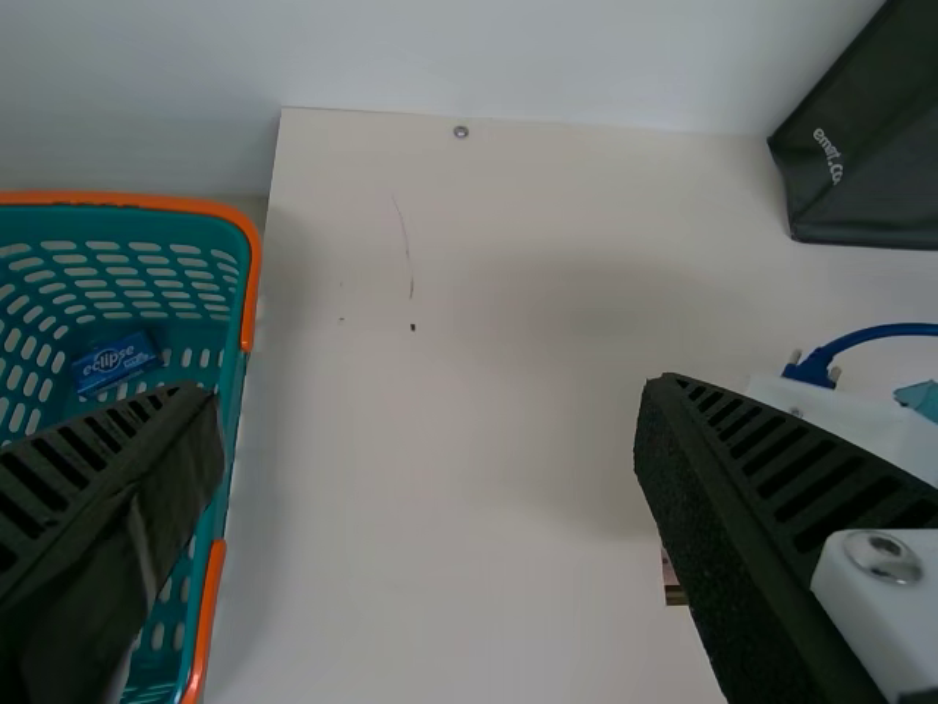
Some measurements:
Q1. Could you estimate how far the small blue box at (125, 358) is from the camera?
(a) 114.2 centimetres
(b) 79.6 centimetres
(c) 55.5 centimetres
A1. (c) 55.5 centimetres

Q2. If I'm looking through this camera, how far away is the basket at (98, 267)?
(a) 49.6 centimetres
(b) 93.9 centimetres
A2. (a) 49.6 centimetres

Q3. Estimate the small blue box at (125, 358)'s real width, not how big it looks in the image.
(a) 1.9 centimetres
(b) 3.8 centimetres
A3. (b) 3.8 centimetres

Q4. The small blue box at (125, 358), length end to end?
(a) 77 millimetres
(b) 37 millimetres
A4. (a) 77 millimetres

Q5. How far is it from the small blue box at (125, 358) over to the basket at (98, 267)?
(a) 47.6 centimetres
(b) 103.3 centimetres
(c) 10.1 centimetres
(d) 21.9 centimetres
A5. (c) 10.1 centimetres

